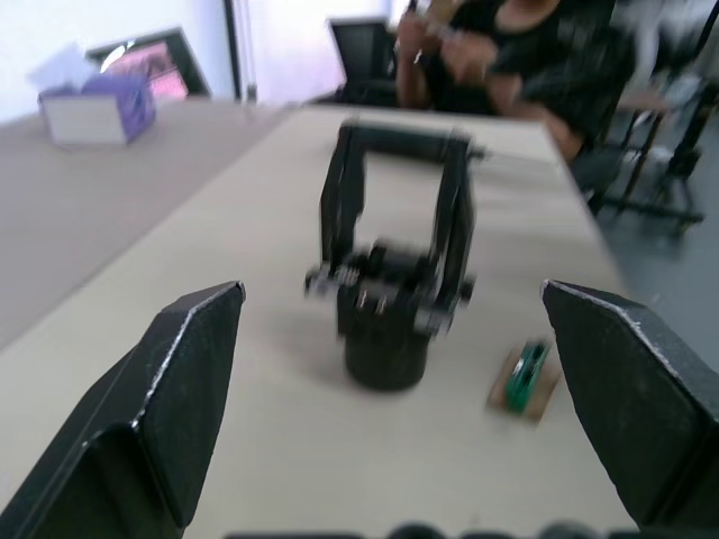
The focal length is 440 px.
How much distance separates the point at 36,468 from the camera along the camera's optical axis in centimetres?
5.4

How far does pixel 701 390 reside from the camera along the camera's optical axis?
0.198ft

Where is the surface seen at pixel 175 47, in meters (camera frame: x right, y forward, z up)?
(-0.414, 1.010, 0.500)

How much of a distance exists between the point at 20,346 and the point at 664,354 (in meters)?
0.325

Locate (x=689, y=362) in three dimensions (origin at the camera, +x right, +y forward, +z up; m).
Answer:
(0.049, 0.065, -0.014)

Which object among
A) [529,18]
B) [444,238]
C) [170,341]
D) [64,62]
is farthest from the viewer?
[529,18]

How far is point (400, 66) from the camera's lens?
94.6cm

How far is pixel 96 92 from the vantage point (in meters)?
0.529

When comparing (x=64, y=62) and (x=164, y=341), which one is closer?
(x=164, y=341)

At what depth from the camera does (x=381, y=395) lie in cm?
24.1

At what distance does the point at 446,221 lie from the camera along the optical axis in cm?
19.5

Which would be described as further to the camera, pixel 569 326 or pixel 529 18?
pixel 529 18

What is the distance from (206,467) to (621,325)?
74 millimetres

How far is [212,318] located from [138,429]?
0.028 m

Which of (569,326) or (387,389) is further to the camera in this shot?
(387,389)

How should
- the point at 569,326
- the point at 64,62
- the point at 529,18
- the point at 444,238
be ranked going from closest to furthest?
the point at 569,326 < the point at 444,238 < the point at 64,62 < the point at 529,18

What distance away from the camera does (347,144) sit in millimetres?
196

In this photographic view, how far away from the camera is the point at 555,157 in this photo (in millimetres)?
566

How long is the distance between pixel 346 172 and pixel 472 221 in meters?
0.060

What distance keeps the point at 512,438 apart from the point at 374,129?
163mm

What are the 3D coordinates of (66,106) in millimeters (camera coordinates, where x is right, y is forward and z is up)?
(-348, 529, 193)

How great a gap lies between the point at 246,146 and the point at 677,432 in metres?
0.581

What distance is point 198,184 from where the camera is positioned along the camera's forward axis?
477 millimetres
